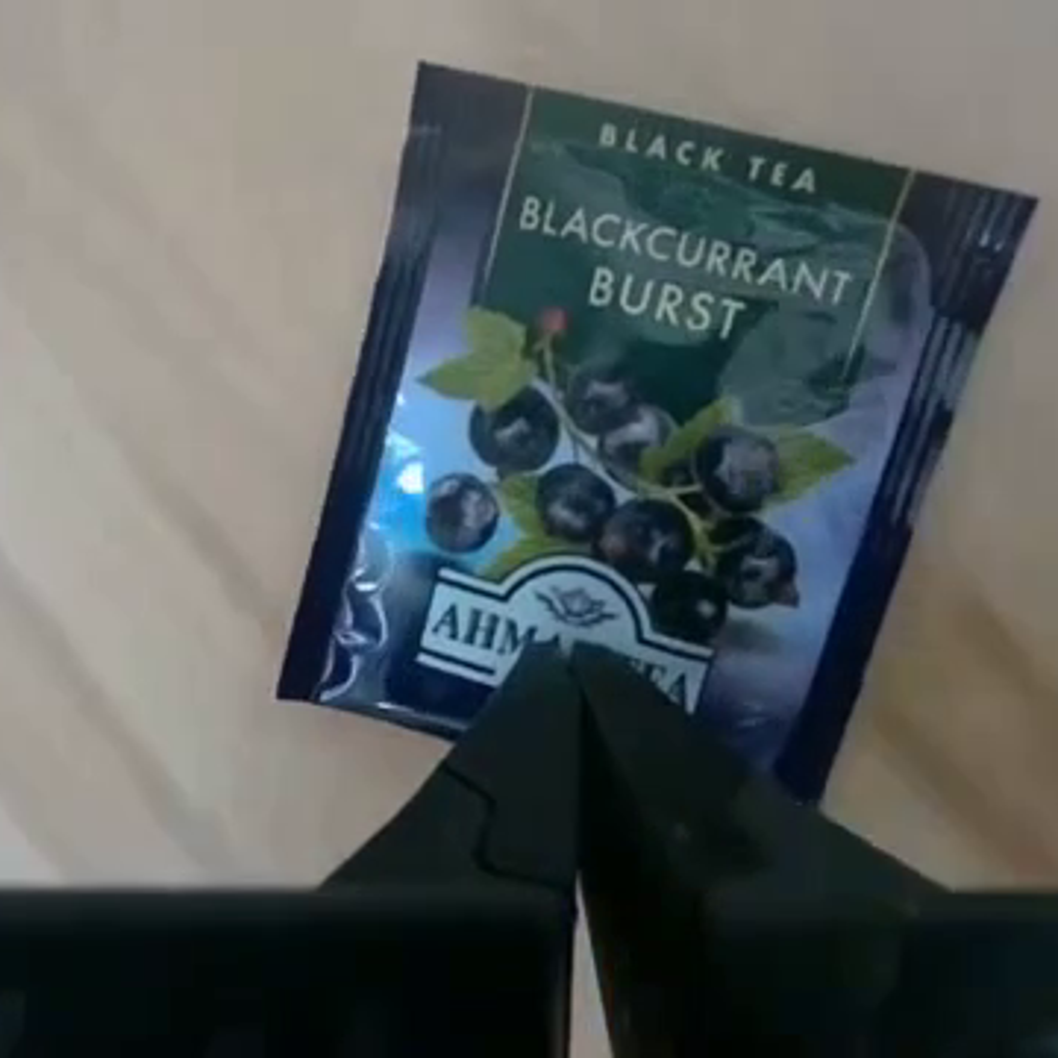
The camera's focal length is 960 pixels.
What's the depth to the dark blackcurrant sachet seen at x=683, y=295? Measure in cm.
Approximately 9.4 centimetres.
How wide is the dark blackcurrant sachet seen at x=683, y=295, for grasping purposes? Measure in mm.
Approximately 58 millimetres.
